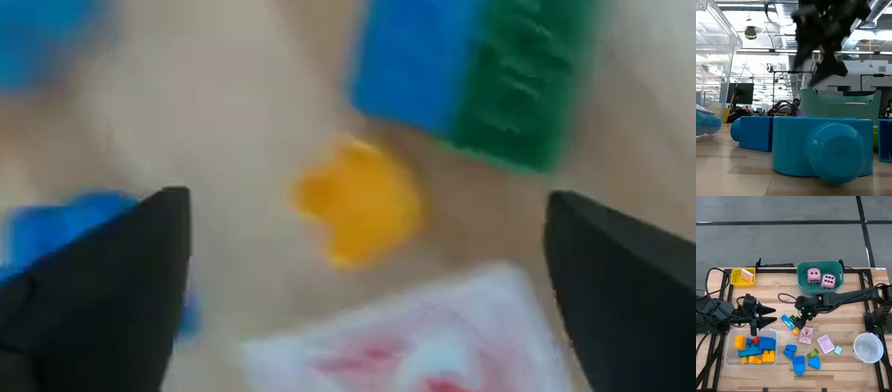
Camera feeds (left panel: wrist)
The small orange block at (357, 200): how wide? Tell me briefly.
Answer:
To grasp the small orange block at (357, 200), the gripper must open about 3.3 cm.
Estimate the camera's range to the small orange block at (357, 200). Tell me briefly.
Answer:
The camera sees the small orange block at (357, 200) at a depth of 20.6 cm.
